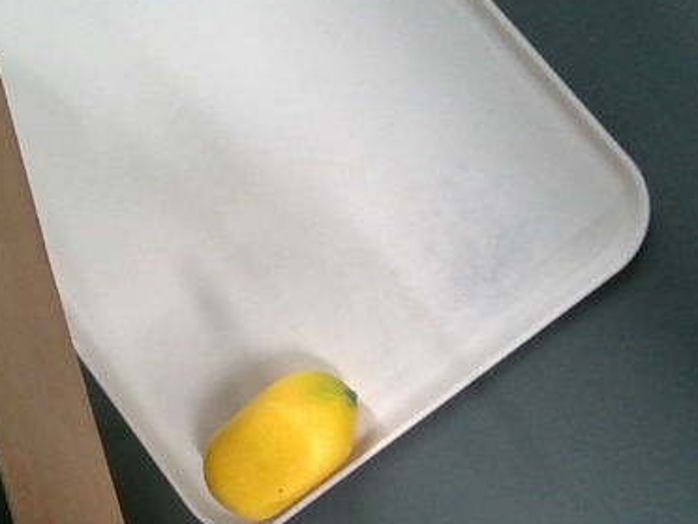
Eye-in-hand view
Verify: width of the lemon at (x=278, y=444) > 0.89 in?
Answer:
Yes.
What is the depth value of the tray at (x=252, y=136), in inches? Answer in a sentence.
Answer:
The depth of the tray at (x=252, y=136) is 14.3 in.
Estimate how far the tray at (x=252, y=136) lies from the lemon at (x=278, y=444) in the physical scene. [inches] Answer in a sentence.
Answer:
The 3D distance between the lemon at (x=278, y=444) and the tray at (x=252, y=136) comes to 6.0 in.
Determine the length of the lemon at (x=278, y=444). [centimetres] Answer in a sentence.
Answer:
Lengthwise, the lemon at (x=278, y=444) comes in at around 7.9 cm.
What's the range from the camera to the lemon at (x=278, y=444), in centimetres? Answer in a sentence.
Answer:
The lemon at (x=278, y=444) appears at a camera distance of 31.9 cm.
